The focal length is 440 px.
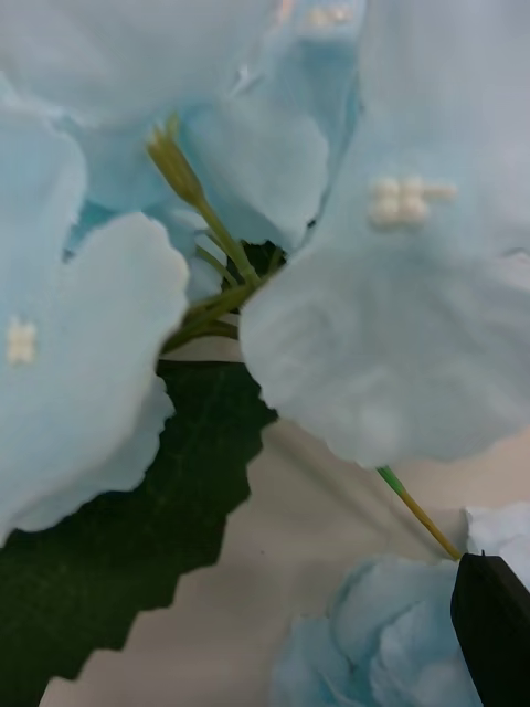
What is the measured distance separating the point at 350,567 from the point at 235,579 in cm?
4.0

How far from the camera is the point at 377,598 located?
12.5 centimetres

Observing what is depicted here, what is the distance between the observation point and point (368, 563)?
143 mm

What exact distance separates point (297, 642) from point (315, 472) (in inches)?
2.12

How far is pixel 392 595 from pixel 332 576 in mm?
26

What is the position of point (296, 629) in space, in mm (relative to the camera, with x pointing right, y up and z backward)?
(11, -90, -141)

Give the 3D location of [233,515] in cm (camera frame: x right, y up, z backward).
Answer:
(-0.9, -5.2, -13.9)

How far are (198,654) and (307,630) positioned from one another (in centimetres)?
3.5

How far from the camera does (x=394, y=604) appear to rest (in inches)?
4.80

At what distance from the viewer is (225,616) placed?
0.447 feet

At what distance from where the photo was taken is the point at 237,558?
5.46 inches

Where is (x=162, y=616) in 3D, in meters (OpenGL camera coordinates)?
(-0.031, -0.081, -0.132)

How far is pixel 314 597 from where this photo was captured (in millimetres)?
143

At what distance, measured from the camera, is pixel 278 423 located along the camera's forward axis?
0.145 meters

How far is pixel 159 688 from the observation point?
0.428 feet

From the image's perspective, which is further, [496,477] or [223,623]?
[496,477]

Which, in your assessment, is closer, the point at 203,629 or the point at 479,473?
the point at 203,629

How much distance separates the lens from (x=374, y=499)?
0.495 ft

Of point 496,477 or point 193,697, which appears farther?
point 496,477

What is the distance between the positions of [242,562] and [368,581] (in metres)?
0.039

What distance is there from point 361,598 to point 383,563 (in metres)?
0.013
